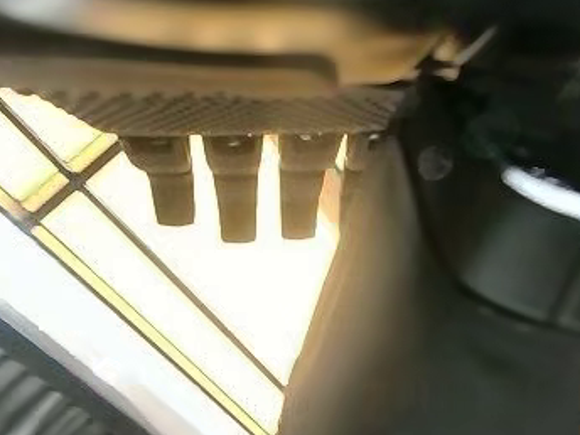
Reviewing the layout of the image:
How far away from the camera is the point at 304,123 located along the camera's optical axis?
0.256 feet

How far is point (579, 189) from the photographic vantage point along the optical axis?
47mm

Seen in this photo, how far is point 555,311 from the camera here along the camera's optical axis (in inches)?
1.89

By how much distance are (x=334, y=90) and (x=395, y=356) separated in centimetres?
3.2

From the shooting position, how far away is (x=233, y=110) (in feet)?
0.24

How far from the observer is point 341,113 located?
7.3 cm

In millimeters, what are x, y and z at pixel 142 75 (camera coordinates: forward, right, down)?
(60, -17, -16)

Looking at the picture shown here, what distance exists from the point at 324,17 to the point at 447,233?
0.02 metres

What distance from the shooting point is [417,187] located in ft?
0.17

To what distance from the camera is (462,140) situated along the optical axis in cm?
5.1

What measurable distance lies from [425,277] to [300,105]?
0.102ft

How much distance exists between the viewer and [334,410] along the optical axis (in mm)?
65

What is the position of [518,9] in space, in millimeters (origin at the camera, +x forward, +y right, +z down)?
(51, 21, -19)

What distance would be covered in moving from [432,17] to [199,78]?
2.6 cm

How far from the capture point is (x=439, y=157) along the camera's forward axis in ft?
0.17

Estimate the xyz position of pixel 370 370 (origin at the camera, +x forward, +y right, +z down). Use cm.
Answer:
(6.0, 0.9, 1.8)

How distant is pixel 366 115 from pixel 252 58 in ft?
0.07
